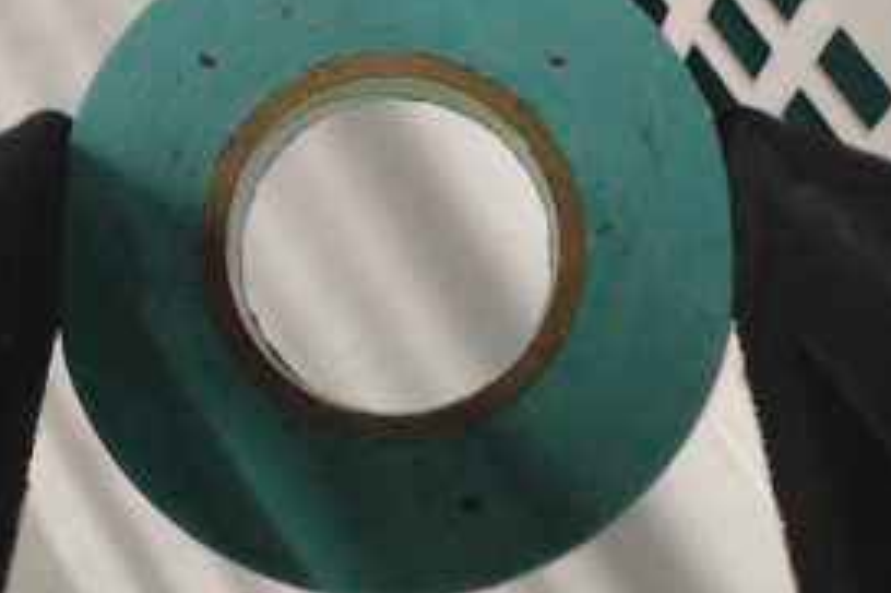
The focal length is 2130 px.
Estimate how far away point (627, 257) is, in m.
0.153
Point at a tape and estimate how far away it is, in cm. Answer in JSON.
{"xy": [335, 8], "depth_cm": 16.1}
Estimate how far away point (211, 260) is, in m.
0.153
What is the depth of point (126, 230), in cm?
15.3
